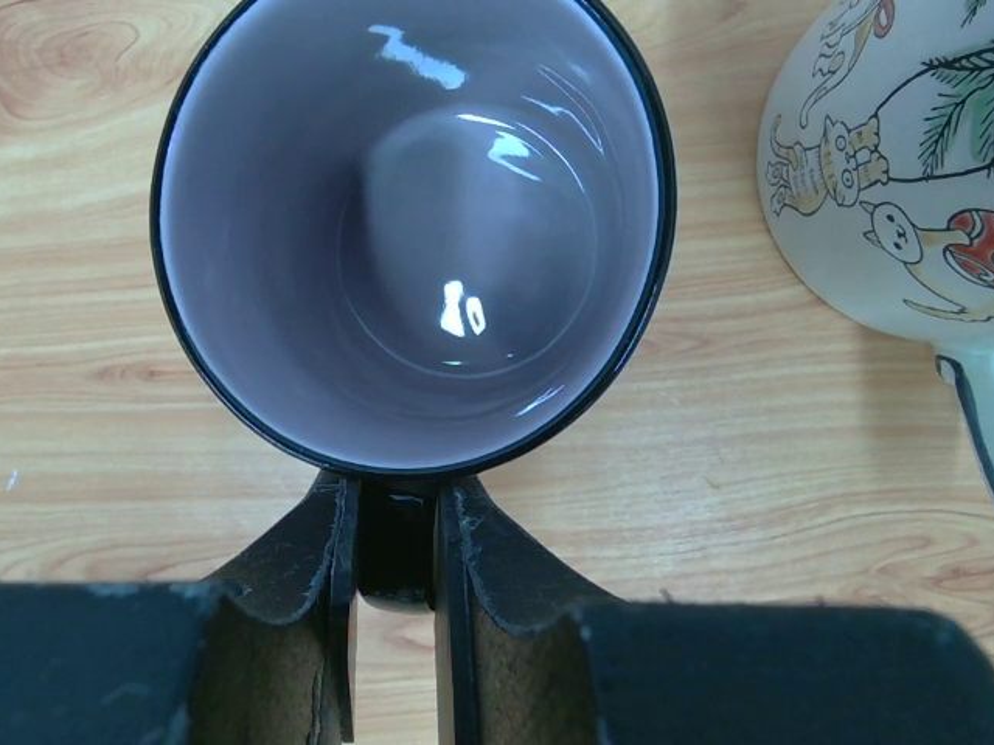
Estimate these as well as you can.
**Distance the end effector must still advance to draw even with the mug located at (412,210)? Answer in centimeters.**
Around 4.5 cm forward.

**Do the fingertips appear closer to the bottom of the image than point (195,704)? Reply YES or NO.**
NO.

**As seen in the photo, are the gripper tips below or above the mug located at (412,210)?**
In the photo, the gripper tips are below the mug located at (412,210).

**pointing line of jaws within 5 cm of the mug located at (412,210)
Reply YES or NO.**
YES

